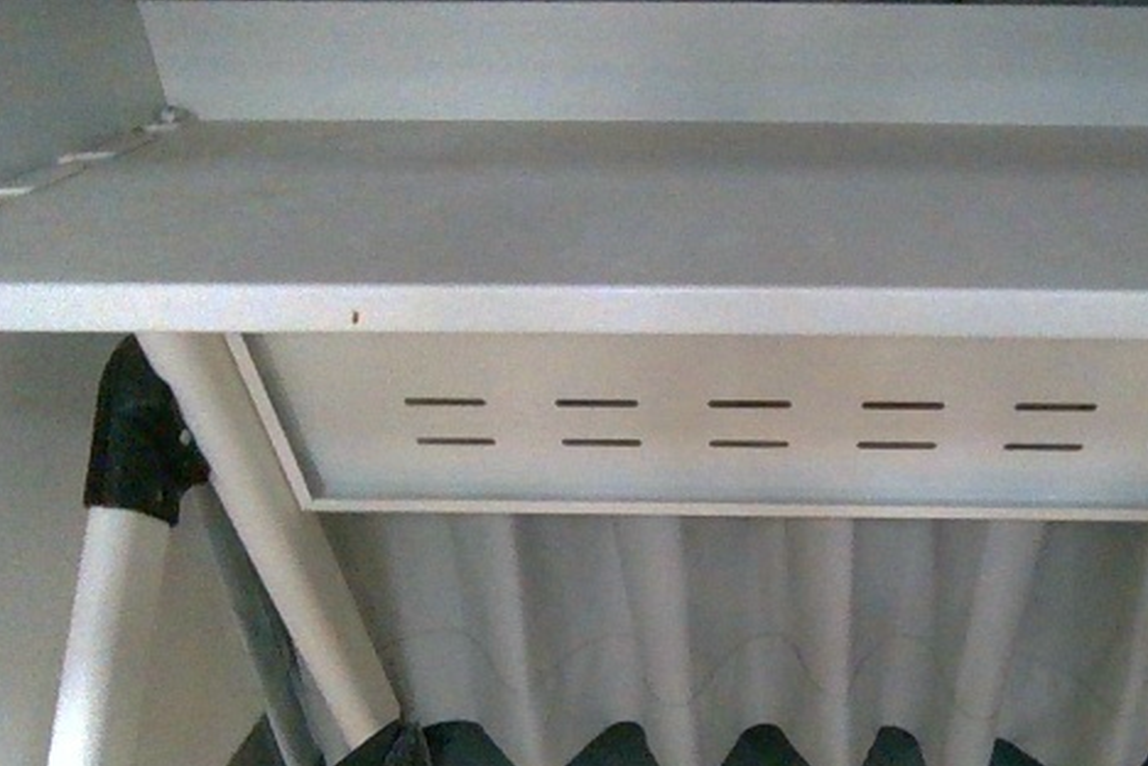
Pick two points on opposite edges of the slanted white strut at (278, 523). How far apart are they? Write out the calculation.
Actual size: about 4.0 cm
Endpoints: (243, 542), (304, 511)
Size in pixels = sqrt((304 - 243)^2 + (542 - 511)^2) = 68 px
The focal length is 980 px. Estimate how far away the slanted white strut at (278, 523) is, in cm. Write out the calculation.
Depth = focal length * actual size / size in pixels = 980 * 4.0 / 68 = 57.6 cm
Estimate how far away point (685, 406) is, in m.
0.591
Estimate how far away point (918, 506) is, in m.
0.635
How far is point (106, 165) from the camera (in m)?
0.499
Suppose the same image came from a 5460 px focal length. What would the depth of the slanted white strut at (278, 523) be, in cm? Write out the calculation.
Depth = focal length * actual size / size in pixels = 5460 * 4.0 / 68 = 321.2 cm
